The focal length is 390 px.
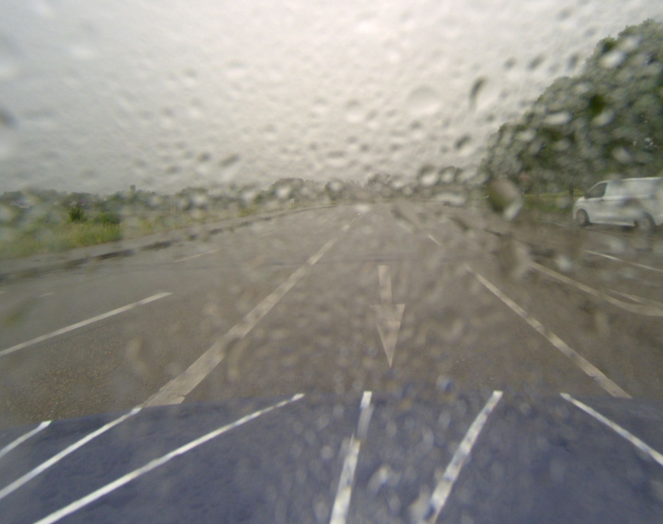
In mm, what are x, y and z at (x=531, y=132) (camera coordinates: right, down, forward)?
(18174, -11636, 31934)

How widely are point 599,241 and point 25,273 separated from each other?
1602 cm

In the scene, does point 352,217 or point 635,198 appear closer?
point 635,198

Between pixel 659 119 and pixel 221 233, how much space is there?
2481 cm

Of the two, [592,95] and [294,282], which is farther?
[592,95]

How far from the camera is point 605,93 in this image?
20.7 meters

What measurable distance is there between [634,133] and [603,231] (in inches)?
463

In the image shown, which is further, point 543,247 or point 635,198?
point 635,198

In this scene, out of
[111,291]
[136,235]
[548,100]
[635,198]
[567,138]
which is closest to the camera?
[111,291]

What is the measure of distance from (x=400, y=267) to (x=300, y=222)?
53.6 ft

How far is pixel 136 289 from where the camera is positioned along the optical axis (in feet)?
27.4

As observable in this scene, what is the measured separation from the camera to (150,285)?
8634 mm

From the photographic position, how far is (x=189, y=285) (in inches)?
328

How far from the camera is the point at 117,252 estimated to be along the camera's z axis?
16004mm

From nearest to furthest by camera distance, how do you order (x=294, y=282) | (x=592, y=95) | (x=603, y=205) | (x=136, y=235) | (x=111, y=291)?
1. (x=294, y=282)
2. (x=111, y=291)
3. (x=603, y=205)
4. (x=136, y=235)
5. (x=592, y=95)

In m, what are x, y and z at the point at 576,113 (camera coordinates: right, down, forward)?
(16.24, -9.66, 22.82)

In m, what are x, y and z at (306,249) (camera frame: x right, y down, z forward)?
(-0.72, -0.43, 12.34)

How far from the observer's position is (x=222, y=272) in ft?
31.0

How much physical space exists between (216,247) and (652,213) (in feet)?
48.5

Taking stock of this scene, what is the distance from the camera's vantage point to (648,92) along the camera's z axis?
63.2 ft

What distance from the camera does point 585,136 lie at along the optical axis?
23238 millimetres

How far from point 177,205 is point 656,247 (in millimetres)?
23135

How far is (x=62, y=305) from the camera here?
24.4 feet
